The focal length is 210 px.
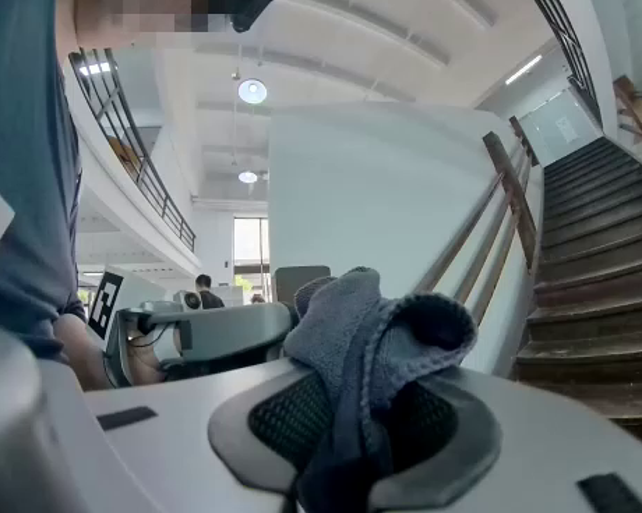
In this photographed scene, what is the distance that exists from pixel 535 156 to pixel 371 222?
12.155 feet

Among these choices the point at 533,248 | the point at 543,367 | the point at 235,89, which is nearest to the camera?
the point at 543,367

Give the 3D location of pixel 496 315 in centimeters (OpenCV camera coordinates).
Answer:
(108.3, 39.1, 101.9)

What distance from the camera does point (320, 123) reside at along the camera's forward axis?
0.93 meters

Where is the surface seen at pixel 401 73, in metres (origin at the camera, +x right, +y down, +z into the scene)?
(1.661, -4.304, 3.704)

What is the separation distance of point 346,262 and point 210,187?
22.087ft

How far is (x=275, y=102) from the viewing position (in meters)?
4.45

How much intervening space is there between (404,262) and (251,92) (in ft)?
15.03

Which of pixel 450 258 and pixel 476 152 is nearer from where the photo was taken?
pixel 450 258

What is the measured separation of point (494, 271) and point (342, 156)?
3.636 ft

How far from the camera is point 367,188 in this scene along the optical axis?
91.0 centimetres

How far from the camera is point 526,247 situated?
4.266ft

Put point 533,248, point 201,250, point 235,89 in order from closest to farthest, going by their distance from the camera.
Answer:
point 533,248 < point 235,89 < point 201,250

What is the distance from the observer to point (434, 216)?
39.75 inches

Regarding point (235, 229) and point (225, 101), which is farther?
point (235, 229)

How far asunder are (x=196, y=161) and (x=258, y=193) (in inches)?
80.45

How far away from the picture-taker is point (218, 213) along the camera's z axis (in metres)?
6.23

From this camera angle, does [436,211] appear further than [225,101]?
No

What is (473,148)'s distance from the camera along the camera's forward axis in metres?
1.45

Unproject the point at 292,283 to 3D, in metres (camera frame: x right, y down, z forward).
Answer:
(-0.078, 0.073, 0.575)

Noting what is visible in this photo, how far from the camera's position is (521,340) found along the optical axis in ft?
2.58

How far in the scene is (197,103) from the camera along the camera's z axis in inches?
160.53

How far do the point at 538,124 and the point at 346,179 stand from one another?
19.744 feet
